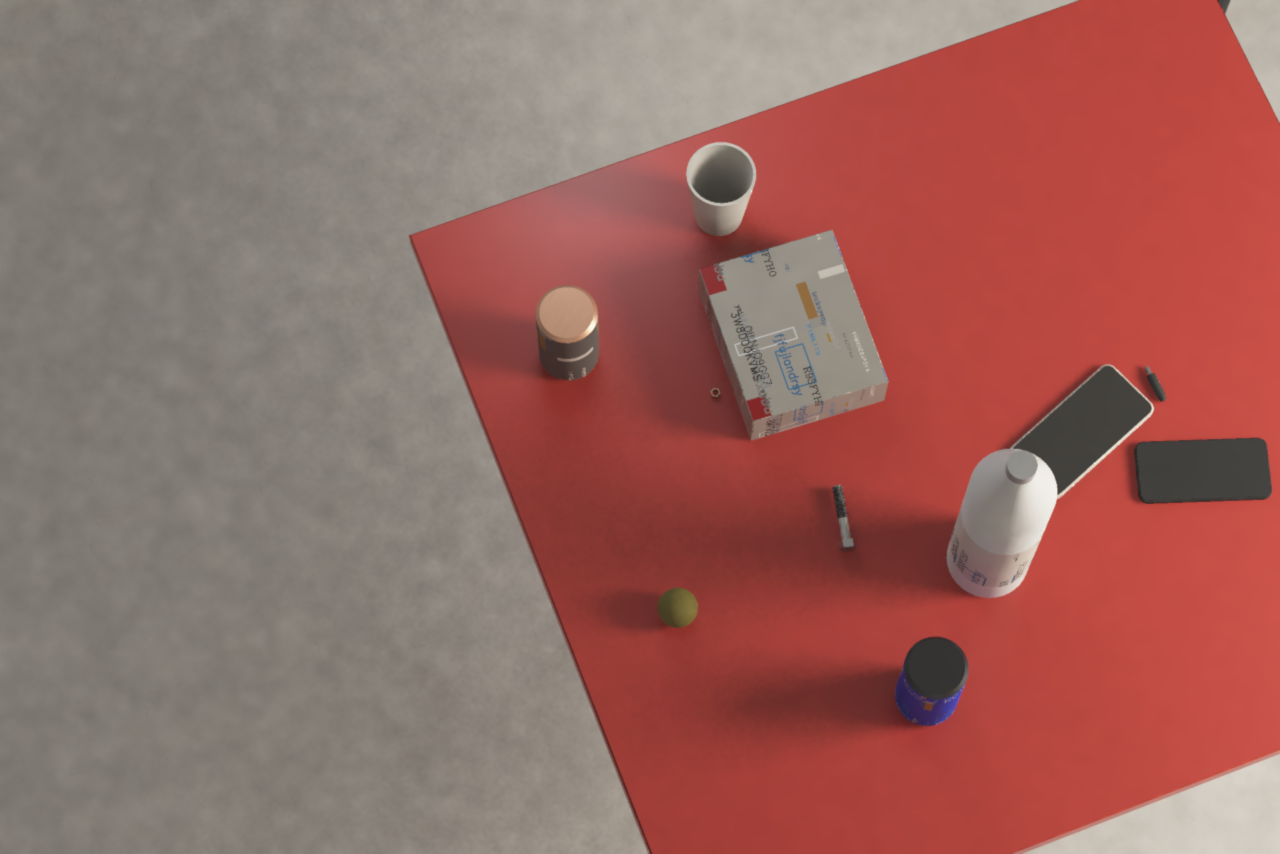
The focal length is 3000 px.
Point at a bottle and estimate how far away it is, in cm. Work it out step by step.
Location: (1001, 522)
Endpoints: (960, 509), (1041, 536)
Apparent span = sqrt((1041 - 960)**2 + (536 - 509)**2) = 85 px
Real span ~ 8.6 cm
Depth = focal length * real span / apparent span = 3000 * 8.6 / 85 = 303.5 cm
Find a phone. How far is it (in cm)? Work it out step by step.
Location: (1086, 426)
Endpoints: (1060, 403), (1106, 454)
Apparent span = sqrt((1106 - 1060)**2 + (454 - 403)**2) = 69 px
Real span ~ 7.5 cm
Depth = focal length * real span / apparent span = 3000 * 7.5 / 69 = 326.1 cm
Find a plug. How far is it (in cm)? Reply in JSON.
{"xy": [1155, 384], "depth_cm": 327.9}
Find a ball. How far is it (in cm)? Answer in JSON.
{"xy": [677, 607], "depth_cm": 316.0}
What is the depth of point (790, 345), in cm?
323.9
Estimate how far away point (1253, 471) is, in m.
3.247
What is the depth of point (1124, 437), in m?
3.261
